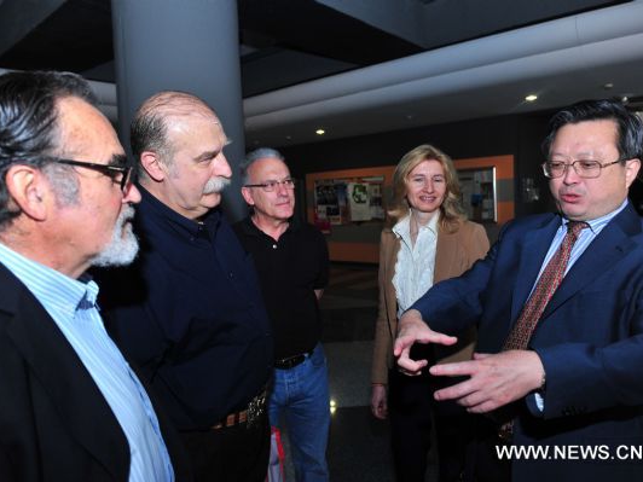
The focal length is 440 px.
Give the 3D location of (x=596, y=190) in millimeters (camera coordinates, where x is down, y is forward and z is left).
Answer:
(-146, 1275, -794)

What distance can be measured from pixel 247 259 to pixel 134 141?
58cm

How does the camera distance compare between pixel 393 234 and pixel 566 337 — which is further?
pixel 393 234

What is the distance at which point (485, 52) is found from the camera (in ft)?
15.6

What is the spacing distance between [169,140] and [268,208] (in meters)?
0.72

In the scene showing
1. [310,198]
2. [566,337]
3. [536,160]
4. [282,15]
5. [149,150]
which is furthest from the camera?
[310,198]

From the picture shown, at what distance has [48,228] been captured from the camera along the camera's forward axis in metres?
0.88

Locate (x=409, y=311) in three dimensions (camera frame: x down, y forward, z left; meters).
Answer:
(0.23, 1.43, -0.28)

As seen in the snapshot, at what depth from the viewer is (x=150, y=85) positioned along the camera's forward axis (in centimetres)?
243

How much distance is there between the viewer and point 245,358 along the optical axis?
1.45m

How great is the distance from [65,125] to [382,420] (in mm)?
2878

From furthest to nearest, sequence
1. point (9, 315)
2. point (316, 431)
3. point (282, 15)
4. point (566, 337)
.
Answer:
point (282, 15)
point (316, 431)
point (566, 337)
point (9, 315)

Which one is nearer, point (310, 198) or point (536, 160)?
point (536, 160)

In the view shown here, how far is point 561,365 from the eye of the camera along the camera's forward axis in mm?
953

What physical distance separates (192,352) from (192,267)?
270 millimetres

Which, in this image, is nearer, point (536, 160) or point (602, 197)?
point (602, 197)

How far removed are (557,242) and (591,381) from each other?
586 millimetres

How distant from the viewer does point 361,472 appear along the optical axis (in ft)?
8.44

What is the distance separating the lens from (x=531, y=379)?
947 millimetres

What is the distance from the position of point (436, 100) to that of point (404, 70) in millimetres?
787

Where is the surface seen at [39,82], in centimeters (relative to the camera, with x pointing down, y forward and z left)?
(-31, 87, 56)

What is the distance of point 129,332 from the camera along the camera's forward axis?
1286mm

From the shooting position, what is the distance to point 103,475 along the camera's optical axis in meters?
0.80
